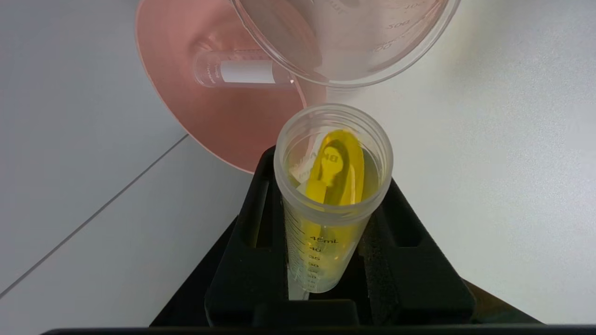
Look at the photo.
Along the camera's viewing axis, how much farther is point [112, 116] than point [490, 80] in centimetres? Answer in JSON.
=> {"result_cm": 12.0}
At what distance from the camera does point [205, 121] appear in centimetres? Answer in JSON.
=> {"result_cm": 27.4}
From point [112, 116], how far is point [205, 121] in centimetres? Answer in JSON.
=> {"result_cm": 11.0}
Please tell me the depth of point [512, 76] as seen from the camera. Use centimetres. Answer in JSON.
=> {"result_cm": 17.7}
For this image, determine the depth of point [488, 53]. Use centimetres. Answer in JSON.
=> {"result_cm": 17.5}
